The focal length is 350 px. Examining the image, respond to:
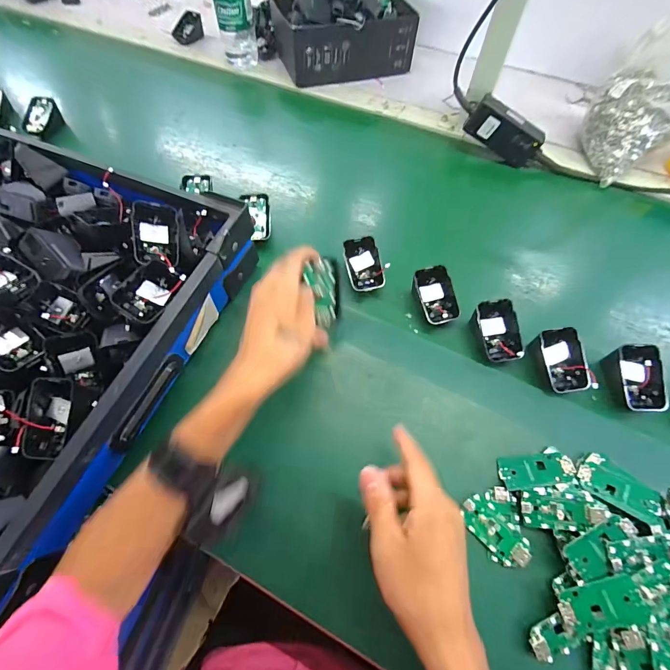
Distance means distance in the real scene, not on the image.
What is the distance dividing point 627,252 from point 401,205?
1.364 ft

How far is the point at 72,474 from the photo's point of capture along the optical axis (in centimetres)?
28.7

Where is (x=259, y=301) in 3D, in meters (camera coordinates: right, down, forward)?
(-0.070, -0.030, 0.316)

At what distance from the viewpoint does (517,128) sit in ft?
1.758

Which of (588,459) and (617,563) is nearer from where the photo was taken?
(617,563)

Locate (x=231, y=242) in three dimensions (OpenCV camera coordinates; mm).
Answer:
(-114, -101, 379)

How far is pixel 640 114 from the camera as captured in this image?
0.522m

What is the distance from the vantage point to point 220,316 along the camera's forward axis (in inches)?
16.52

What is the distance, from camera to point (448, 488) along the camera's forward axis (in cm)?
34.3

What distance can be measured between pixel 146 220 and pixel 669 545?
57.2 cm

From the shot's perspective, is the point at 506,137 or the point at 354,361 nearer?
the point at 354,361

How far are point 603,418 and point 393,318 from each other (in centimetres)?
25.5

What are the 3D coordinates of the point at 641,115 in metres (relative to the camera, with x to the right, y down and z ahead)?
(0.443, -0.317, 0.521)

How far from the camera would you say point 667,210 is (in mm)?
575

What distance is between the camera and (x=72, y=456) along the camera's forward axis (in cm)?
28.2

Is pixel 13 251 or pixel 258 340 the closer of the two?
pixel 258 340

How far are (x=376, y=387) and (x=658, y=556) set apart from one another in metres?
0.272

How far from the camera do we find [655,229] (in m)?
0.592

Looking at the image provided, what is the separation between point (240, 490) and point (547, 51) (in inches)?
40.12

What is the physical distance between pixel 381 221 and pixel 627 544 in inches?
25.54

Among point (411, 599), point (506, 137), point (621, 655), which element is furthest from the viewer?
point (506, 137)

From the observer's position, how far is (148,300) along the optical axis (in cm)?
34.9

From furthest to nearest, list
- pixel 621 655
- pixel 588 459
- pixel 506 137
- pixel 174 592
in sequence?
pixel 506 137
pixel 174 592
pixel 588 459
pixel 621 655
